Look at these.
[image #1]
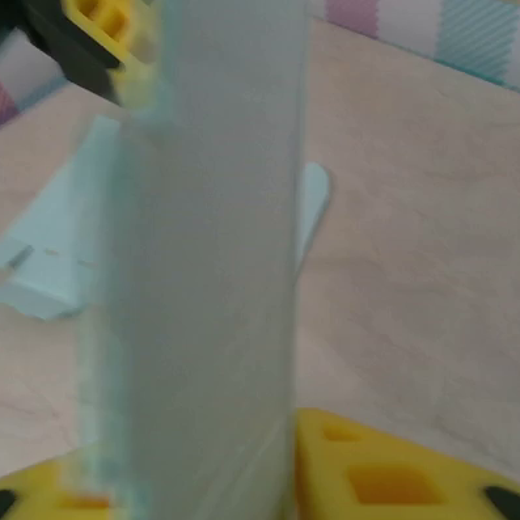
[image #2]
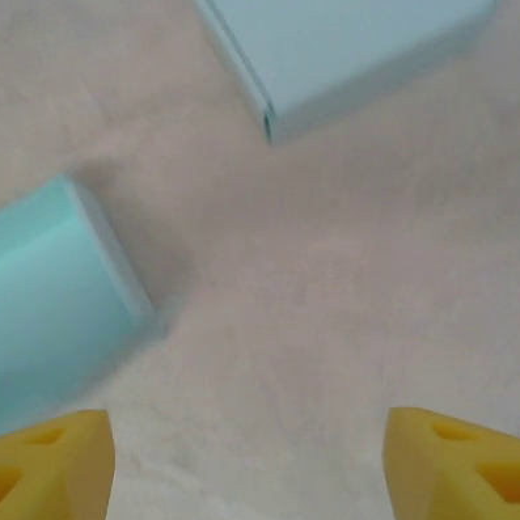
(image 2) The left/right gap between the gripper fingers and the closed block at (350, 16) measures 2.4 inches right.
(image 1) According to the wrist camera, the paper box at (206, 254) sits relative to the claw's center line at 1.8 inches up.
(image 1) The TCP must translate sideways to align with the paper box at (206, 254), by 0.2 inches left.
